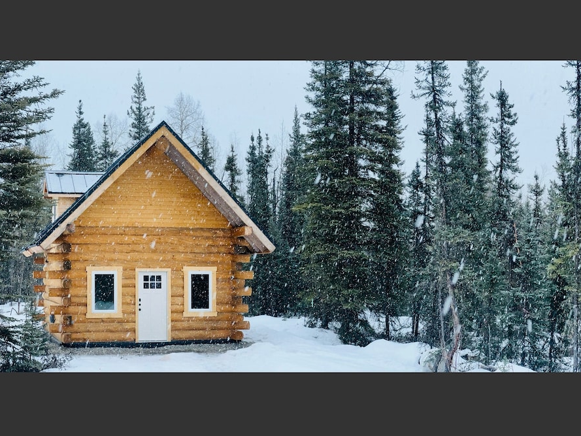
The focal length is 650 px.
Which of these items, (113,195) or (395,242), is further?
(395,242)

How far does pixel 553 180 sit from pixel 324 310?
10463mm

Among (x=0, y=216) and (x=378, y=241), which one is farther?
(x=378, y=241)

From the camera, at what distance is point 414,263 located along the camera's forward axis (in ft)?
78.0

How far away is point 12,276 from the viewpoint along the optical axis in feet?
115

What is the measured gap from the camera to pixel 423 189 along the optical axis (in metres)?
23.0

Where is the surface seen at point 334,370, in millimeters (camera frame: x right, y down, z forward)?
(926, 3180, 13428)

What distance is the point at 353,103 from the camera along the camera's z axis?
70.2 feet

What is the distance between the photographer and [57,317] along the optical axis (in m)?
16.2

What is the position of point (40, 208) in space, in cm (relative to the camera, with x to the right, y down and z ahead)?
(-589, -23, 1536)

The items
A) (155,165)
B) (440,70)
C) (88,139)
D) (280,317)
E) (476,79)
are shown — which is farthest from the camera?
(88,139)

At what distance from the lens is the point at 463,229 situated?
20877mm

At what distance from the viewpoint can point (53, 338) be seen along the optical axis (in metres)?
17.0

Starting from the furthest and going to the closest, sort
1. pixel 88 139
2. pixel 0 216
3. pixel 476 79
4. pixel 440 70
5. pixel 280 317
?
pixel 88 139 > pixel 280 317 > pixel 476 79 > pixel 440 70 > pixel 0 216

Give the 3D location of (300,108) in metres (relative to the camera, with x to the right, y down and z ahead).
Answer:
(0.37, -4.15, 24.42)

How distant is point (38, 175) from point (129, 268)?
3.18m

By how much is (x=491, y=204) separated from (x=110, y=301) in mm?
15294

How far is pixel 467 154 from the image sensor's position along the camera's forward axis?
24710 mm

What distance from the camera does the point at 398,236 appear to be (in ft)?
73.3

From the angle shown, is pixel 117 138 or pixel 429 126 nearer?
pixel 429 126

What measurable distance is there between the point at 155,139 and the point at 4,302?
16.9 ft

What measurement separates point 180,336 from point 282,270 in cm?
1445

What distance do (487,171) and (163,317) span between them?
48.3 feet
